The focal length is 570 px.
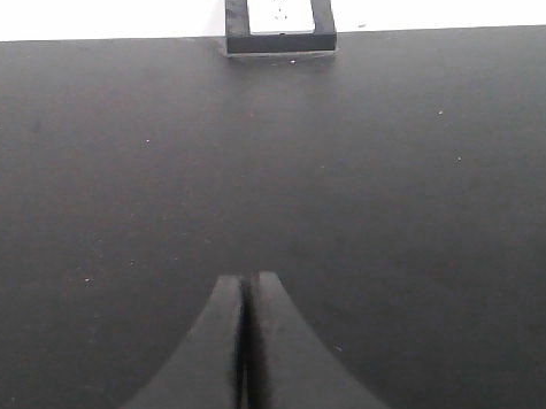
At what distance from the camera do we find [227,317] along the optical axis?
0.316 ft

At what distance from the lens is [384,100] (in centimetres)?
60.3

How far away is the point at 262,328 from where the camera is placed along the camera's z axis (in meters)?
0.094

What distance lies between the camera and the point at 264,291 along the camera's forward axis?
111 mm

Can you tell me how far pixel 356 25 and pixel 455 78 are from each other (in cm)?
22.0

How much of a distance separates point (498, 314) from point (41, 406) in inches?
9.73

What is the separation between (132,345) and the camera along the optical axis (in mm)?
306

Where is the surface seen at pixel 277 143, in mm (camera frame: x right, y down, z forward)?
(4, -56, 514)

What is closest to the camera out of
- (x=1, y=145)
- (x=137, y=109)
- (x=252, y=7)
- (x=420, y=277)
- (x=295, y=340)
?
(x=295, y=340)

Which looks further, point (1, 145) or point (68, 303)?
point (1, 145)

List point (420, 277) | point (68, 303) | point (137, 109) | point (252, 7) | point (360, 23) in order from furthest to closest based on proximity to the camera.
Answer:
point (360, 23) → point (252, 7) → point (137, 109) → point (420, 277) → point (68, 303)

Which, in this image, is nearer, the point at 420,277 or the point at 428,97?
the point at 420,277

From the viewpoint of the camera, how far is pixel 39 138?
51.8 cm

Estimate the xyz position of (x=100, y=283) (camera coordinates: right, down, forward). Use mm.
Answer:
(-106, 48, 347)

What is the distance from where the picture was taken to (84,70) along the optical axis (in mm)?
675

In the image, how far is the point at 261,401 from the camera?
0.297 ft

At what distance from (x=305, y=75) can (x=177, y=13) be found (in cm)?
24.0

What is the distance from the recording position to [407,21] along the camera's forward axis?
2.719 feet

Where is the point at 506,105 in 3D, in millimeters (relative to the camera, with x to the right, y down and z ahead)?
(240, -103, 592)

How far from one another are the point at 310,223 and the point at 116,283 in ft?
0.460

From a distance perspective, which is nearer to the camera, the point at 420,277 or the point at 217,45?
the point at 420,277

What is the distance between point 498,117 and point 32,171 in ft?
1.436

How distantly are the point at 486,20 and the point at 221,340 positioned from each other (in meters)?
0.870
